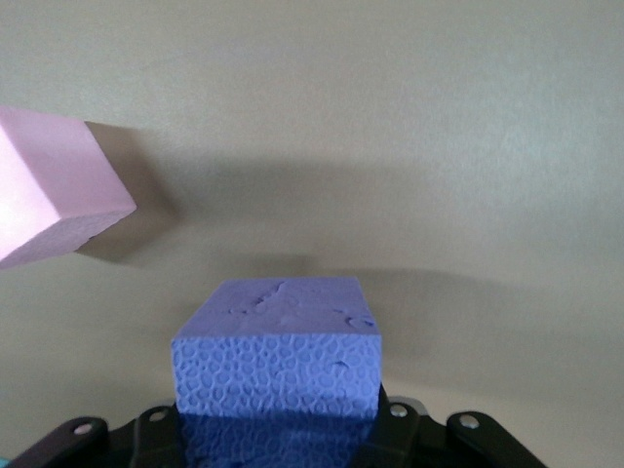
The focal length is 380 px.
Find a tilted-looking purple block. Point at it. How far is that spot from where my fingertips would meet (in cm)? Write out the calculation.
Where the fingertips would meet: pixel (289, 372), depth: about 16.4 cm
Tilted-looking purple block: pixel (274, 345), depth: about 10.6 cm
Ahead = object depth - fingertip depth = 10.6 - 16.4 = -5.8 cm
Right of the fingertips: about 0.0 cm
Down from the fingertips: about -2.9 cm
Straight-line distance = sqrt(ahead^2 + right^2 + down^2) = sqrt((-5.8)^2 + 0.0^2 + (-2.9)^2) = 6.5 cm
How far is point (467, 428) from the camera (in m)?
0.102
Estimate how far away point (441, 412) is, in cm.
22.3
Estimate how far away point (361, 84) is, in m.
0.198
